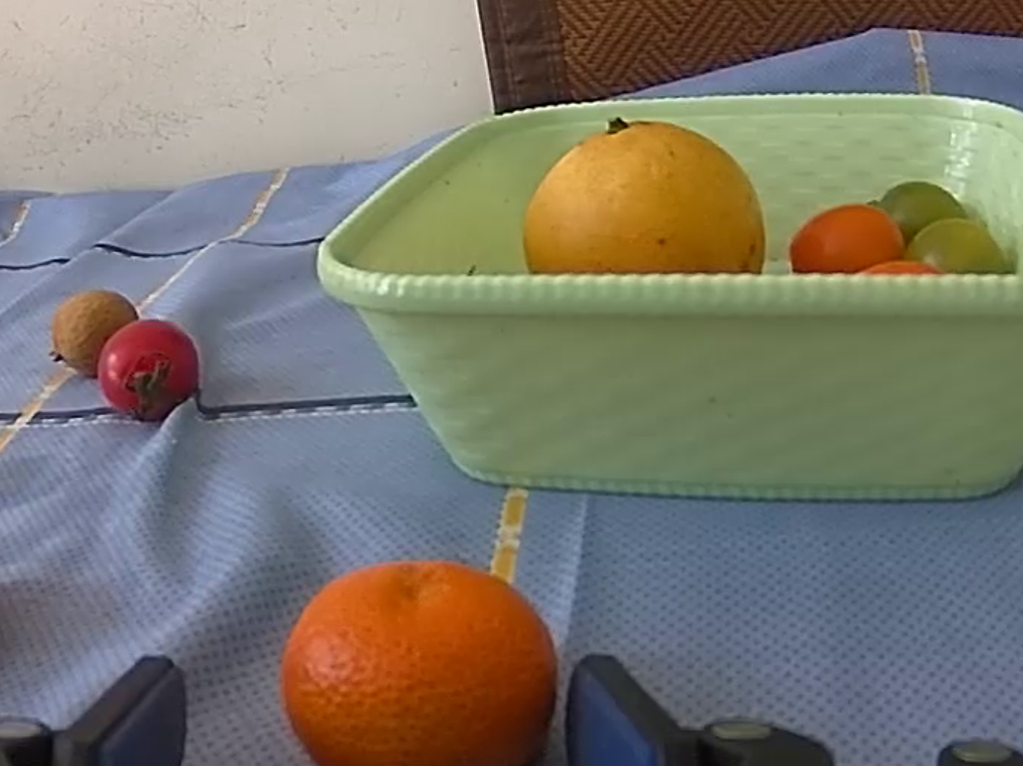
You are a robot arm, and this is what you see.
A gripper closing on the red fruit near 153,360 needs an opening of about 28 millimeters.
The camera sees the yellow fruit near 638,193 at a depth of 257 millimeters.
